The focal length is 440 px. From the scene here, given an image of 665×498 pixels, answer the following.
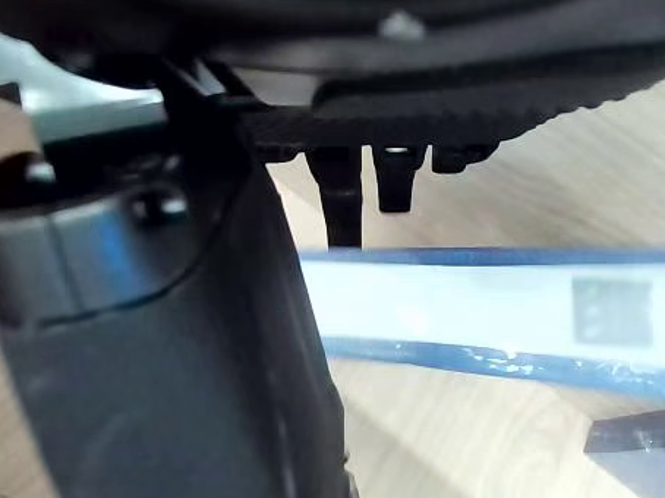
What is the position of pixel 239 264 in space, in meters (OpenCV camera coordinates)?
(-0.011, 0.002, 0.054)

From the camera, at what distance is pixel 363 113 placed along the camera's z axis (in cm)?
6.5

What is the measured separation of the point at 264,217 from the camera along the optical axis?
0.202 feet

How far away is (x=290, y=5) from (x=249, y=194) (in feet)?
0.075

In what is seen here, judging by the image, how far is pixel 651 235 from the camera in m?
0.271

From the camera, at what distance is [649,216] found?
26.3 centimetres

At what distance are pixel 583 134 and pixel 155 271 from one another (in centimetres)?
27.0

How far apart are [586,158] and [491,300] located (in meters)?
0.186

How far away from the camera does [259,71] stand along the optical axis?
0.055m

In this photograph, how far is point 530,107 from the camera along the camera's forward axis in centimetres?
6.4

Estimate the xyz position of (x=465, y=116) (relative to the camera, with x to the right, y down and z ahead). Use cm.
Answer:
(2.1, -2.0, 6.8)

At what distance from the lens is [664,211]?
0.842 ft

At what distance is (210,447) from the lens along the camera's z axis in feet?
0.171

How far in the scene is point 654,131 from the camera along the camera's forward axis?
229 millimetres

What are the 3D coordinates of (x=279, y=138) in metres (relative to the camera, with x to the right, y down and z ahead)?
(-0.009, -0.019, 0.076)

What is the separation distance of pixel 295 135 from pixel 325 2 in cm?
2.9

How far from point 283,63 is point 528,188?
28.2 centimetres

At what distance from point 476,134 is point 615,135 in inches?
8.42
